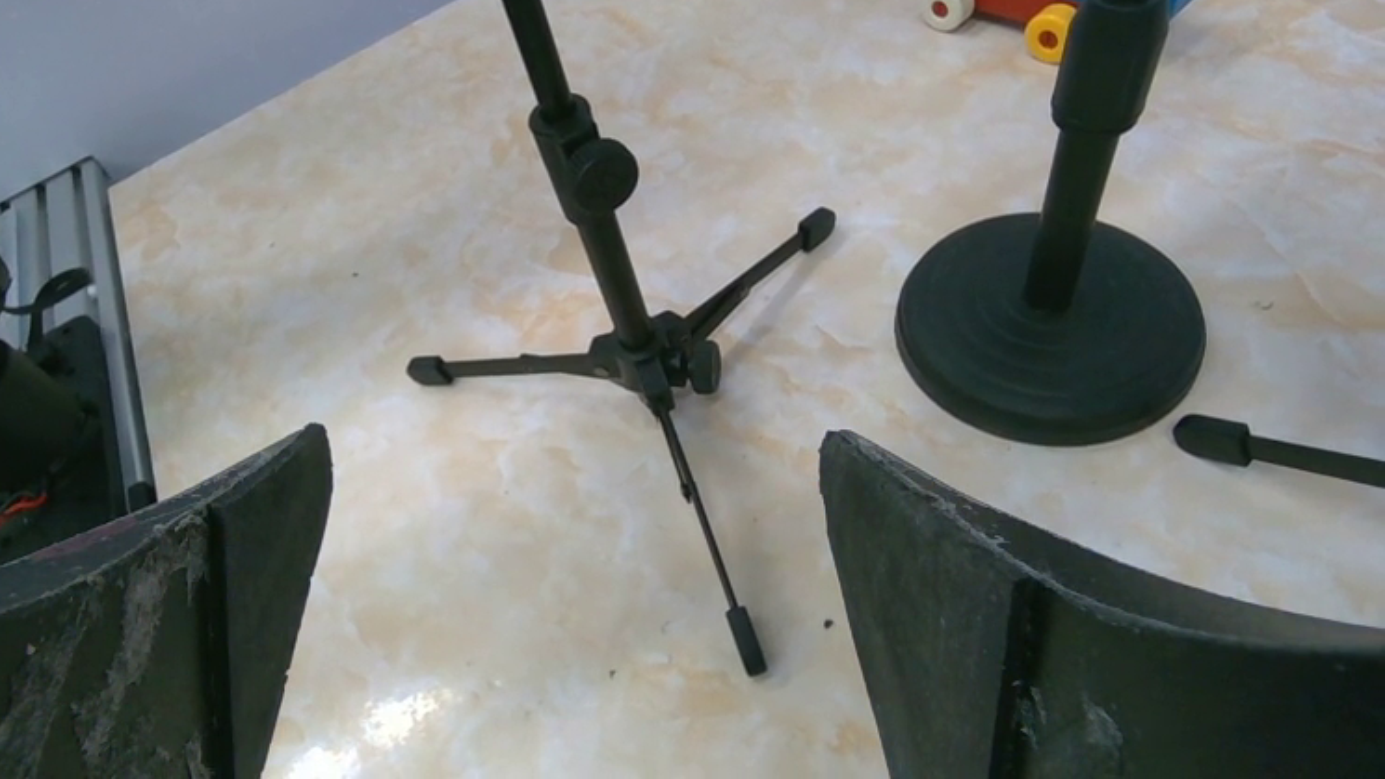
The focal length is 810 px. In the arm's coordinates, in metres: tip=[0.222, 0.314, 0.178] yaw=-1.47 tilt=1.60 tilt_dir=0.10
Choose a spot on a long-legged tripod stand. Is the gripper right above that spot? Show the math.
Long-legged tripod stand: at (659, 356)
Where the gripper would land: (702, 720)
Error right in the picture: about 0.000 m
Error up in the picture: about 0.122 m
Picture right, in the arm's axes = (cos(yaw), sin(yaw)) = (cos(-1.47), sin(-1.47)) = (0.101, -0.995)
Picture up, in the arm's axes = (-sin(yaw), cos(yaw)) = (0.995, 0.101)
Move = error right * picture right + error up * picture up = 0.000 * (0.101, -0.995) + 0.122 * (0.995, 0.101) = (0.121, 0.012) m
New position = tip + move = (0.222, 0.314) + (0.121, 0.012) = (0.343, 0.326) m
Distance to move = sqrt(0.121^2 + 0.012^2) = 0.122 m
Lined up (within 0.02 m)? 0.122 >= 0.02, so no
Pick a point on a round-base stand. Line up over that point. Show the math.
Round-base stand: at (1069, 378)
Where the gripper would land: (702, 720)
Error right in the picture: about 0.148 m
Error up in the picture: about 0.102 m
Picture right, in the arm's axes = (cos(yaw), sin(yaw)) = (cos(-1.47), sin(-1.47)) = (0.101, -0.995)
Picture up, in the arm's axes = (-sin(yaw), cos(yaw)) = (0.995, 0.101)
Move = error right * picture right + error up * picture up = 0.148 * (0.101, -0.995) + 0.102 * (0.995, 0.101) = (0.116, -0.137) m
New position = tip + move = (0.222, 0.314) + (0.116, -0.137) = (0.338, 0.177) m
Distance to move = sqrt(0.116^2 + (-0.137)^2) = 0.180 m
Already lined up (within 0.02 m)? 0.180 >= 0.02, so no
